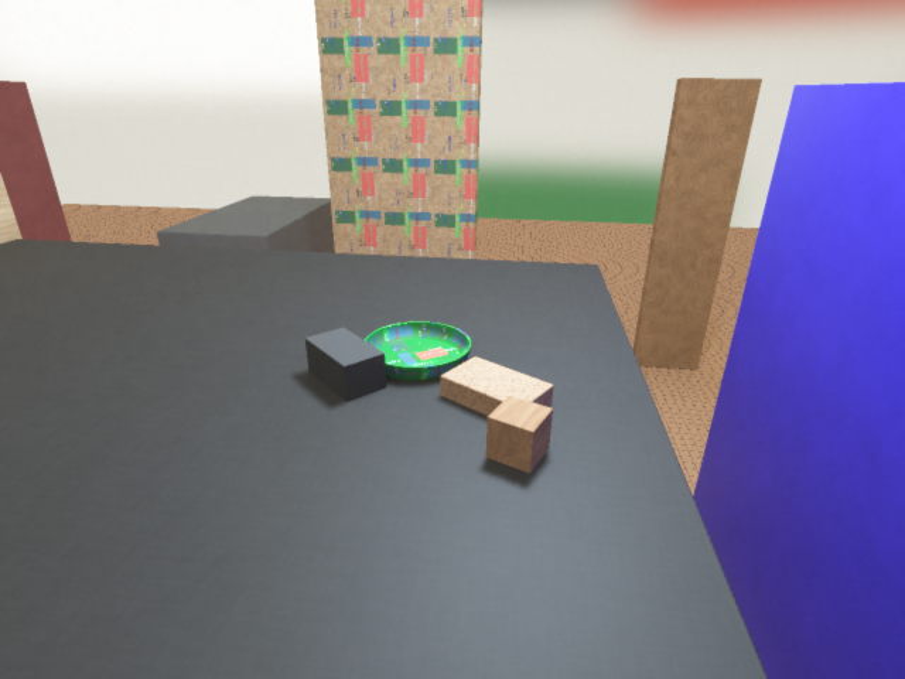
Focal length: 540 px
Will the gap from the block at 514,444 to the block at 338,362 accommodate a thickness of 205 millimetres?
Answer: No.
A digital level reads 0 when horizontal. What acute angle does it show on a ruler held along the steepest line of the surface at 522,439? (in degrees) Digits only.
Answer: 90
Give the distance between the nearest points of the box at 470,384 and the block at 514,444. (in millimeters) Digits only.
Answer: 11
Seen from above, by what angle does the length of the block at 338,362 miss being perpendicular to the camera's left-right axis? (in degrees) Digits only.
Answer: 40
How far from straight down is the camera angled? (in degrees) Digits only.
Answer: 65
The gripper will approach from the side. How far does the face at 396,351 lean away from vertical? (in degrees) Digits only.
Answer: 90
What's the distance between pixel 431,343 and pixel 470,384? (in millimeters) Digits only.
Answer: 145
